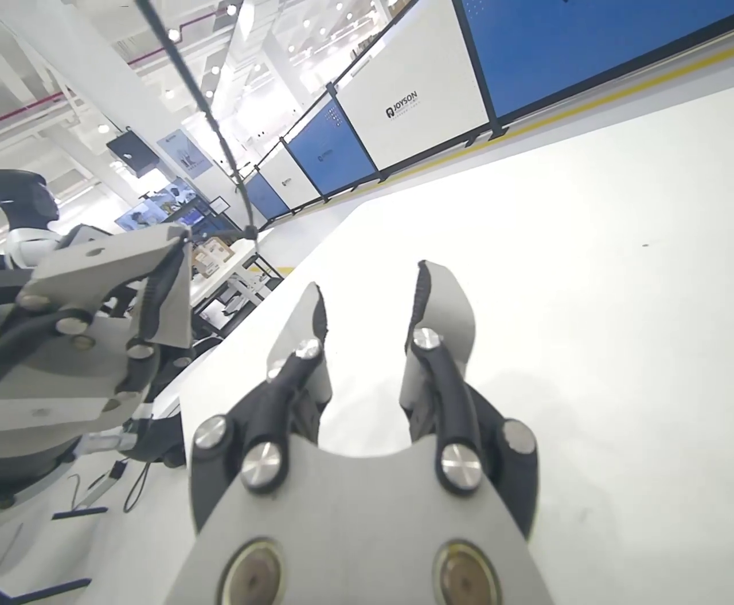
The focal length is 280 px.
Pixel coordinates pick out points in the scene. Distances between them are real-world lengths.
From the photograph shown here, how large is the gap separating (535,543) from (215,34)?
7608 mm

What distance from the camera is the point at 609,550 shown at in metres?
0.105

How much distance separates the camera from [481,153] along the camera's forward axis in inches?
79.36

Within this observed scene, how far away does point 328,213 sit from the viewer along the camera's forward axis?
3.286 m

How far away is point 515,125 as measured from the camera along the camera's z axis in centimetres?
199.8

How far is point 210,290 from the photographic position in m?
1.365

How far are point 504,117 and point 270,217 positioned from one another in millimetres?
4485

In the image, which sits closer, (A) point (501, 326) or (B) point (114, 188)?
(A) point (501, 326)

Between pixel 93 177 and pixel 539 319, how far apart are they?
685.1cm

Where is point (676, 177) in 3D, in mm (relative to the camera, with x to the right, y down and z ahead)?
(245, -90, 208)

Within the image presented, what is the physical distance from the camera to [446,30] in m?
1.824

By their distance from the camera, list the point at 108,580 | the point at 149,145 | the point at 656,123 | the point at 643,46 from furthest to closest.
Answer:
1. the point at 149,145
2. the point at 643,46
3. the point at 108,580
4. the point at 656,123

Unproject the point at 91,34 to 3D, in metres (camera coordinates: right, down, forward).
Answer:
(-4.199, -3.807, 3.726)

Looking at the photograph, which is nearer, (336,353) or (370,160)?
(336,353)

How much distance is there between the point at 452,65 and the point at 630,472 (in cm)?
261.5

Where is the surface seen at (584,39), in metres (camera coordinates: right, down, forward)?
(1.265, -1.490, 1.531)

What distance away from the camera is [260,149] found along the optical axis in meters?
5.530

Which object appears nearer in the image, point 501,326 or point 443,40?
point 501,326

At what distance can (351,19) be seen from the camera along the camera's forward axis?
4685 mm

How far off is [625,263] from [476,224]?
0.160 meters

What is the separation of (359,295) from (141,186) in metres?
6.401

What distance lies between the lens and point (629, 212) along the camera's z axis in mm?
211

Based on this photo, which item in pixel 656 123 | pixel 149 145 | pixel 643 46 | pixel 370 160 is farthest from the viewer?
pixel 149 145
